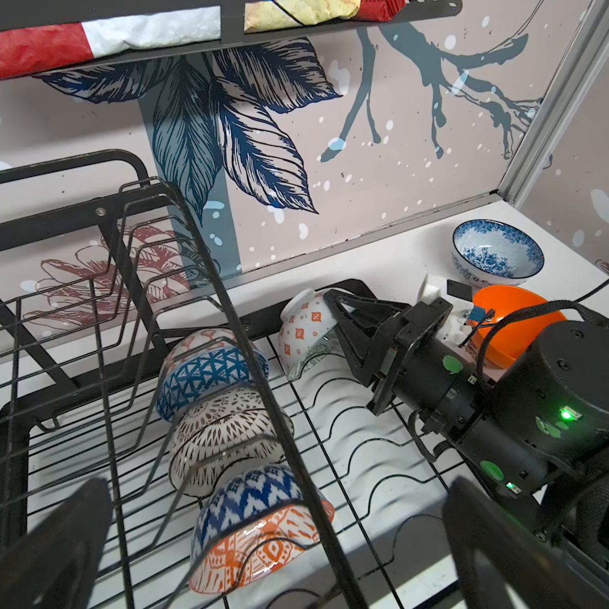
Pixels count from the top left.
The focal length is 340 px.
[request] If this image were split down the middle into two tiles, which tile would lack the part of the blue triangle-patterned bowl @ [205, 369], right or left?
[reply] right
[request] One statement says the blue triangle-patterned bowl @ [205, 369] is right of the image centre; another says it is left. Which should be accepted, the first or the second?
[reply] the second
